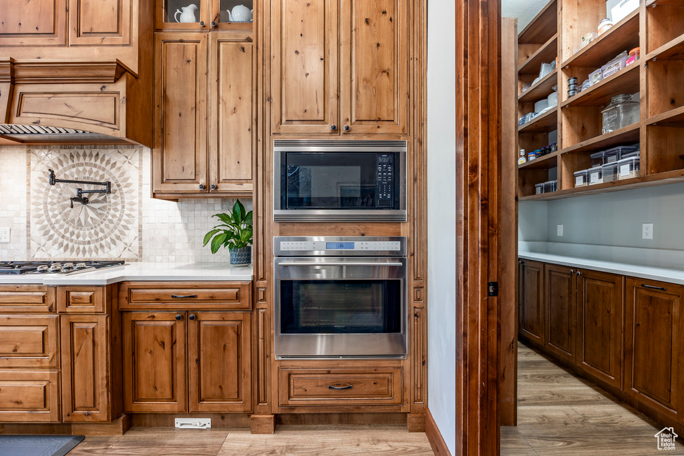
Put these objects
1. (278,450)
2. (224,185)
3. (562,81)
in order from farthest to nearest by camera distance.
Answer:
(562,81)
(224,185)
(278,450)

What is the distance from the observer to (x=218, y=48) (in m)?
2.17

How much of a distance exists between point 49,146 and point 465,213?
279 centimetres

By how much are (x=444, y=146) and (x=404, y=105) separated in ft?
1.50

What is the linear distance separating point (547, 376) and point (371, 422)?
5.00 ft

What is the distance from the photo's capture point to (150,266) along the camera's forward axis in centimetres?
234

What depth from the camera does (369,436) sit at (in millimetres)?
1945

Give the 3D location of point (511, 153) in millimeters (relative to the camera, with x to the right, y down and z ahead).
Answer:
(950, -416, 1963)

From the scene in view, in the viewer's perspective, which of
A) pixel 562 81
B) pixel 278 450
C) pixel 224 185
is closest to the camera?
pixel 278 450

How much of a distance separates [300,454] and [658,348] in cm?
202

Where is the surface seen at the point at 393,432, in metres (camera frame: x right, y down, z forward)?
(0.29, 1.16, 1.98)

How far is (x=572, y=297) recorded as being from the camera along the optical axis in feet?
8.67

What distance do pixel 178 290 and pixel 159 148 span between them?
0.91 metres

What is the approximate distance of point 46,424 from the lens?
1.94m

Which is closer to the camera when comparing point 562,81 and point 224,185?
point 224,185

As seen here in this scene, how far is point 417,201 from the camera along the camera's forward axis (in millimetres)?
1970

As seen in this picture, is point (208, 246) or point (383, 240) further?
point (208, 246)

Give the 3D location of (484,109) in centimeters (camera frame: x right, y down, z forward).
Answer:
(56, -47, 138)

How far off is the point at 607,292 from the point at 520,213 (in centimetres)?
164

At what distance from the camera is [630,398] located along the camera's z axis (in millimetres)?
2240

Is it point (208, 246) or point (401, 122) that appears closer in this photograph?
point (401, 122)

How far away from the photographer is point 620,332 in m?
2.19

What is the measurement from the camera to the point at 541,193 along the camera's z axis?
3182 millimetres
